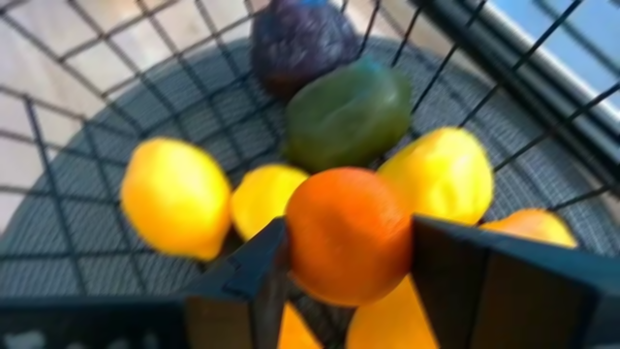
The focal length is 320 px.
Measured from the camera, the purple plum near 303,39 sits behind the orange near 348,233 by 7.2 centimeters.
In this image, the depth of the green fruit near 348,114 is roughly 15.8 centimeters.
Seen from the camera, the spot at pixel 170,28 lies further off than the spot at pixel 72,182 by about 3.6 centimeters.
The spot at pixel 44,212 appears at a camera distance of 20.2 centimeters.
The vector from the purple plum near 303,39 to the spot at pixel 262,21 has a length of 2.7 centimeters.
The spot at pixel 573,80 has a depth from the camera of 19.1 centimeters.
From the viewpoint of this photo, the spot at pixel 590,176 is 18.2 centimeters away.
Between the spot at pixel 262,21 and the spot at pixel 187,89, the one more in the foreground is the spot at pixel 262,21.
